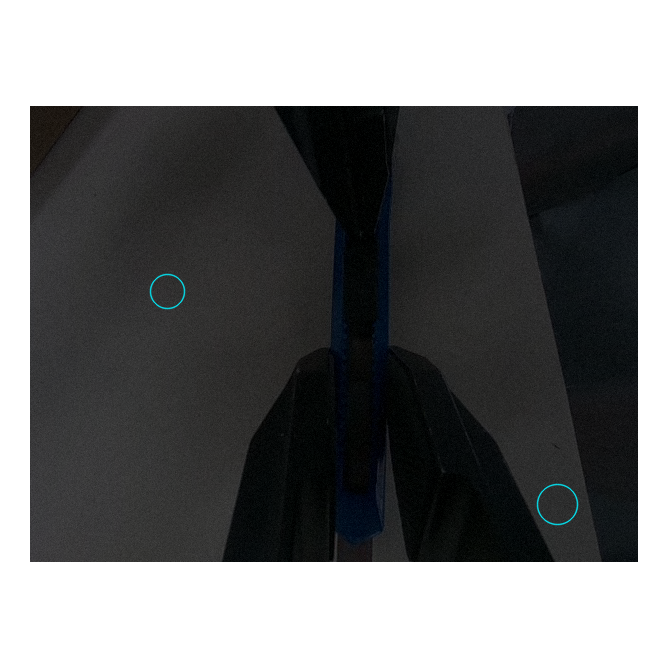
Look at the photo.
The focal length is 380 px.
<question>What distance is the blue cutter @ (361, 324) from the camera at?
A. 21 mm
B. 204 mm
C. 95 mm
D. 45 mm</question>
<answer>C</answer>
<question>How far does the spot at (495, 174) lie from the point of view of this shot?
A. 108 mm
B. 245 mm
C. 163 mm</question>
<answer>A</answer>
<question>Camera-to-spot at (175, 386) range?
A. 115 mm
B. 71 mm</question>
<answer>A</answer>
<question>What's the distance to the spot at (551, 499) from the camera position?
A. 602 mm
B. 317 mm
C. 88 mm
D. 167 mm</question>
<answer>C</answer>
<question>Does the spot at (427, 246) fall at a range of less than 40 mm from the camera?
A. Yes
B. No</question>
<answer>B</answer>
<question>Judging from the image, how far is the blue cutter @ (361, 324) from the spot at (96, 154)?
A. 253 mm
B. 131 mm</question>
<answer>B</answer>
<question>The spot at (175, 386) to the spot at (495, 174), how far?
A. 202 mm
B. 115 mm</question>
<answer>B</answer>
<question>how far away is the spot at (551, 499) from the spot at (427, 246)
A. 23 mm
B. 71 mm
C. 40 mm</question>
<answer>B</answer>
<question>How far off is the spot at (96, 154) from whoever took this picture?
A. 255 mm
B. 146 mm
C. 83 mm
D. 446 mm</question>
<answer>B</answer>
